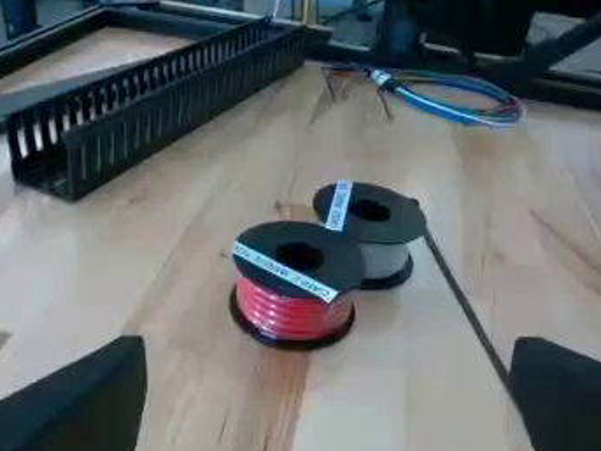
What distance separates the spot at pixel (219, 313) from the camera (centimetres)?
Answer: 28.8
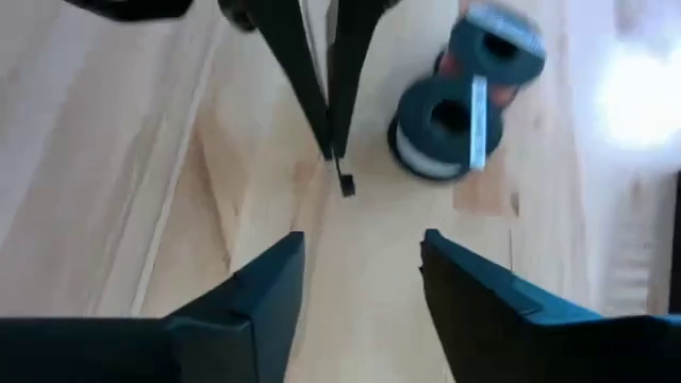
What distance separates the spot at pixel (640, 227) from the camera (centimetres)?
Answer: 22.7
